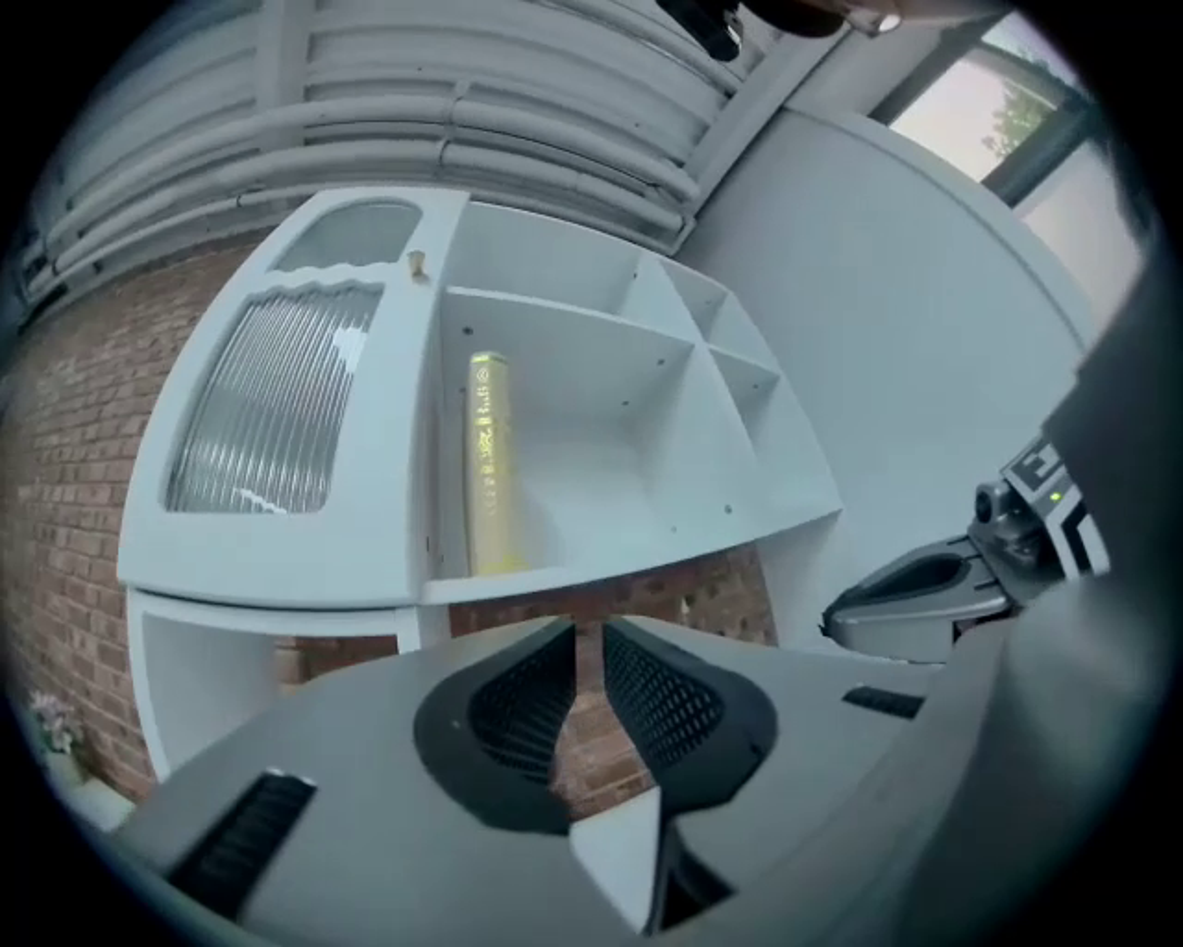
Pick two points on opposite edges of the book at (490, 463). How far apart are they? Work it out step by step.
Physical size: about 4.1 cm
Opposite edges: (466, 466), (512, 461)
Size in pixels = sqrt((512 - 466)^2 + (466 - 461)^2) = 46 px
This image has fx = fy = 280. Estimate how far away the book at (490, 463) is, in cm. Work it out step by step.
Distance from the camera = focal length * physical size / size in pixels = 280 * 4.1 / 46 = 25.0 cm
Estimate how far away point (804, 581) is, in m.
0.525
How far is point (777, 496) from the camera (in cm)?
58.5
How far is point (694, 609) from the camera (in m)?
0.601
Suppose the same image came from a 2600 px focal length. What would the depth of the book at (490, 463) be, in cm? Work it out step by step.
Distance from the camera = focal length * physical size / size in pixels = 2600 * 4.1 / 46 = 231.7 cm
